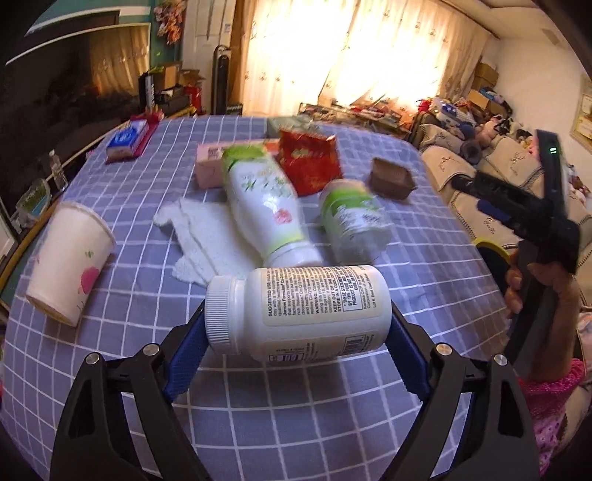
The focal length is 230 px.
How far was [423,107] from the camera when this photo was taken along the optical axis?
198.1cm

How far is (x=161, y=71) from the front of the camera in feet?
3.985

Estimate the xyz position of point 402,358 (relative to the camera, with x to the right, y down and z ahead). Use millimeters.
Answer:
(45, 48, 79)

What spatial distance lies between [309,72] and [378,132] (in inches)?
42.45

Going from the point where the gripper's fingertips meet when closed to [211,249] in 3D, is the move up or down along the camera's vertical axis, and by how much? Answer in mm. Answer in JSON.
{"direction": "up", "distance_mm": 30}

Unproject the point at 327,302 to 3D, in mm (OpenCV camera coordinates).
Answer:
(14, 25, 92)

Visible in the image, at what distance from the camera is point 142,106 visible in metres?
1.324

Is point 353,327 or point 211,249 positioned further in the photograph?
point 211,249

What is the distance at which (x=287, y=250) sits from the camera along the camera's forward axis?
15.5 cm

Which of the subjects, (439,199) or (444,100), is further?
(444,100)

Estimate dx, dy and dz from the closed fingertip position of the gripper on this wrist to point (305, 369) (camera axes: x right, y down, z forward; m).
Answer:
(0.008, 0.052, 0.011)

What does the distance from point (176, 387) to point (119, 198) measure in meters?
0.266

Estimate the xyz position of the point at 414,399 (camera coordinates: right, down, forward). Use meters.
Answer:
(0.094, 0.121, 0.128)

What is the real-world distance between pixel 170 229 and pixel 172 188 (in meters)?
0.073

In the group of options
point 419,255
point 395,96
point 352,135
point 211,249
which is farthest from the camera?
point 395,96

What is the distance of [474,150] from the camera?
5.121ft

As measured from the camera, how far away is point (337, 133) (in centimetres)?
40.3

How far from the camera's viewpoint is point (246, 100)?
238.4cm

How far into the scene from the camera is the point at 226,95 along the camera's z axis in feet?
6.455

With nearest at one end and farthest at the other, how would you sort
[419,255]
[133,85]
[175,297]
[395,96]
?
[175,297], [419,255], [133,85], [395,96]

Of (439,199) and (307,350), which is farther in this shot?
(439,199)

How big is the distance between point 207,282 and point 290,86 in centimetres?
282.6

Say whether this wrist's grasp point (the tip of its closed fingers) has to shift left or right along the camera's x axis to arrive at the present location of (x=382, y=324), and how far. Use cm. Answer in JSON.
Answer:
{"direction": "right", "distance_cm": 4.0}

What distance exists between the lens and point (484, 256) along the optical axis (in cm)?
39.0

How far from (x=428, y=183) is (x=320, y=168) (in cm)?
24.4

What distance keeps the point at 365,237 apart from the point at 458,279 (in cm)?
15.0

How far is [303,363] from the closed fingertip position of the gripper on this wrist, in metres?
0.051
